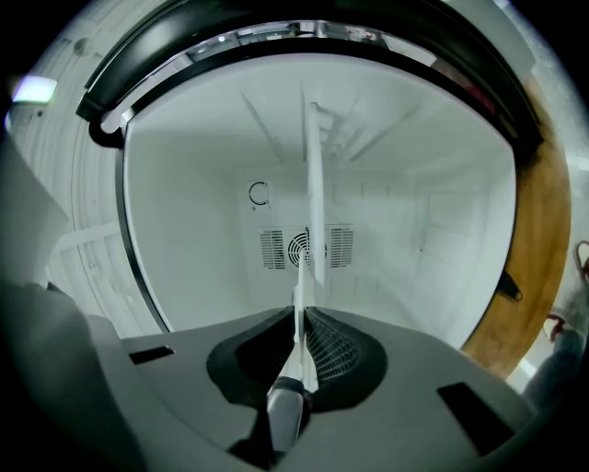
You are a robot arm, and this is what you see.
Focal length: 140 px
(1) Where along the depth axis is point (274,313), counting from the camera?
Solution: 8.9cm
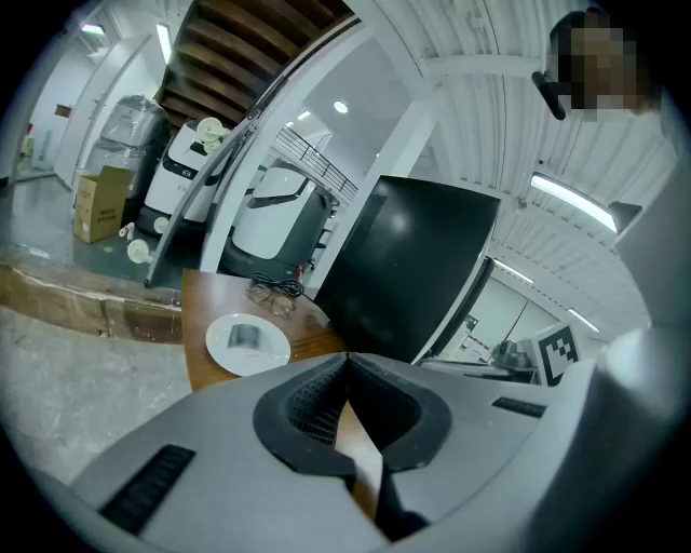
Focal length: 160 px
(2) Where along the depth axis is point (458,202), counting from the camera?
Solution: 38.3cm
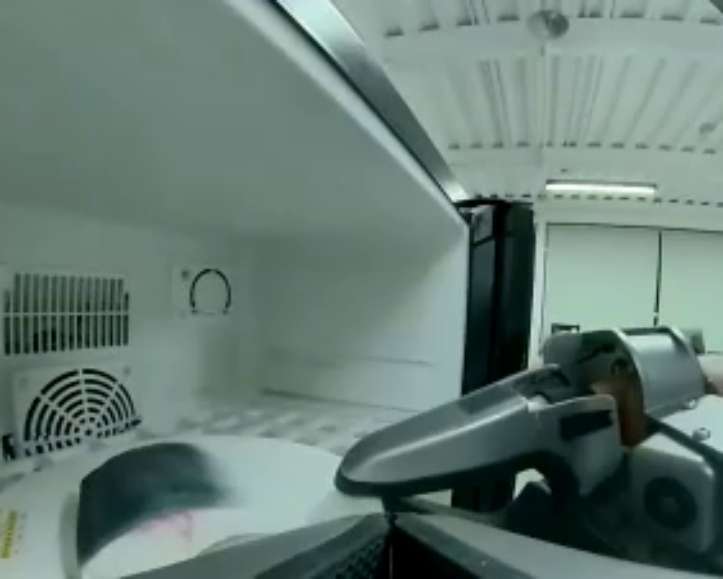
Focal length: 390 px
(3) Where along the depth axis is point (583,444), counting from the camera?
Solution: 13.1cm
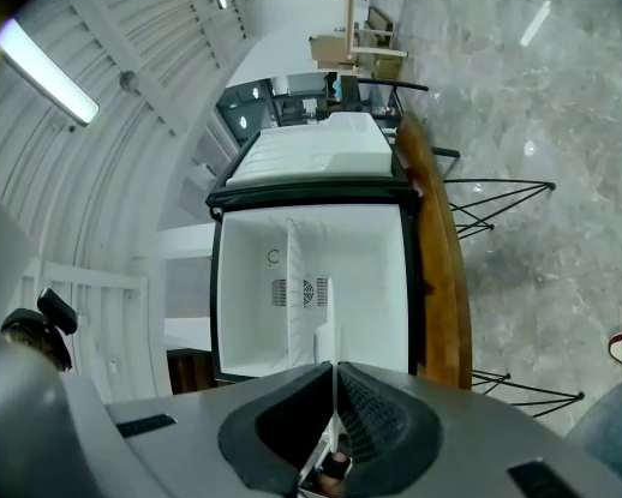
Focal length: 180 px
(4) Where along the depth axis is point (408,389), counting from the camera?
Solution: 5.5cm
